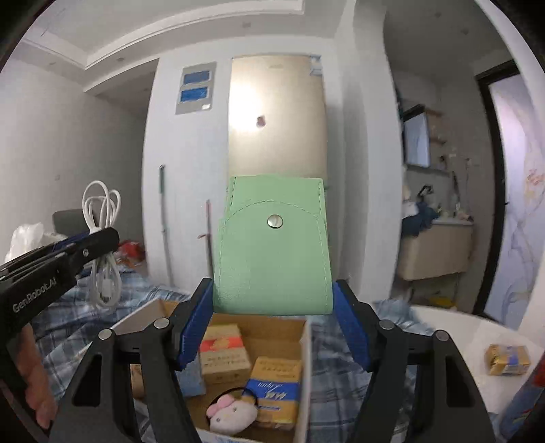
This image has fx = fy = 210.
Question: Depth estimate for the green pouch at [273, 252], please. (in m)
Answer: Depth: 0.124 meters.

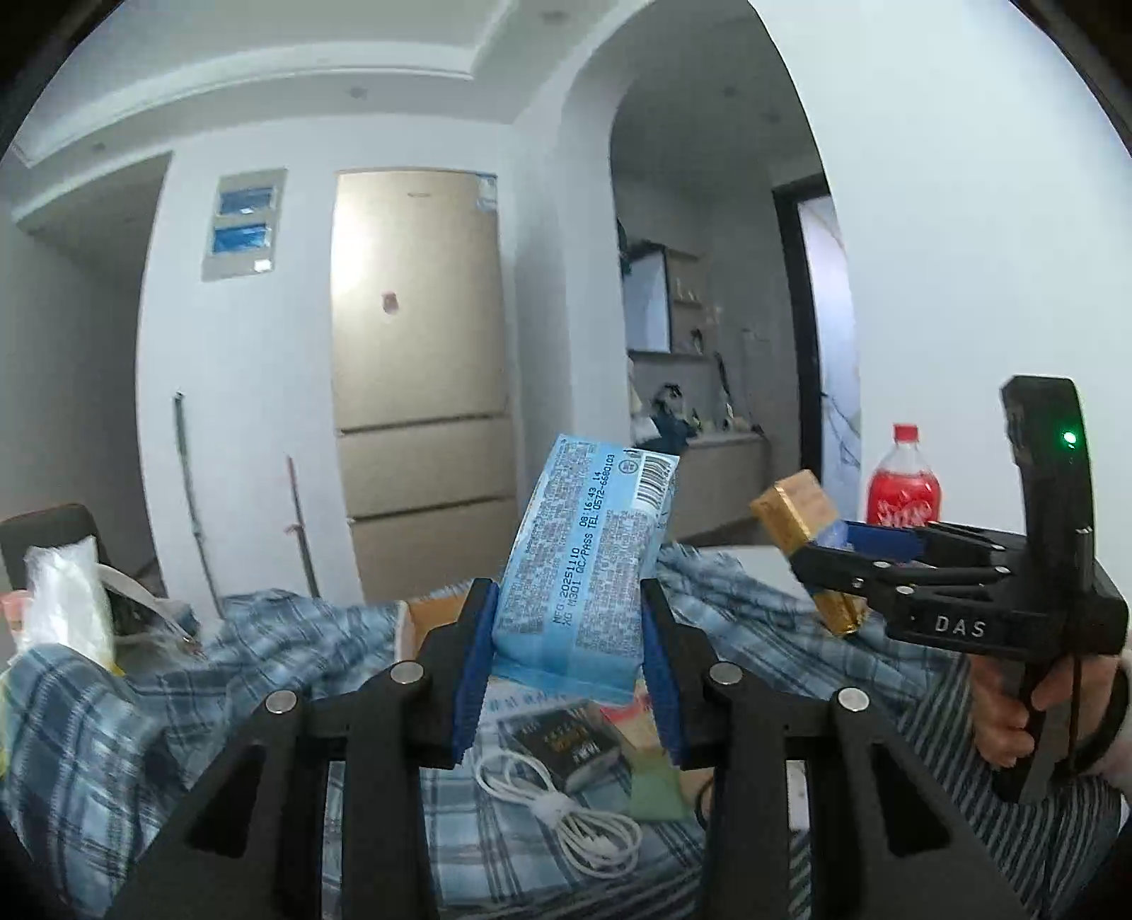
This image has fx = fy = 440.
Question: Depth estimate for the light blue tissue pack at [583, 558], please. (in m)
Answer: Depth: 0.110 meters.

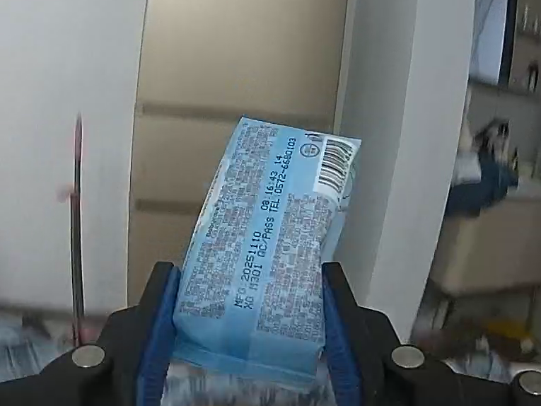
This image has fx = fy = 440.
Question: Depth estimate for the tall champagne-gold refrigerator at [240, 79], please. (in m)
Answer: Depth: 1.076 meters.

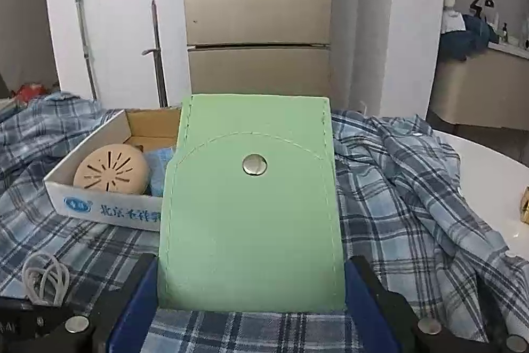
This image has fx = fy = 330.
Question: Depth estimate for the light green snap pouch at [251, 213], please. (in m)
Answer: Depth: 0.124 meters.

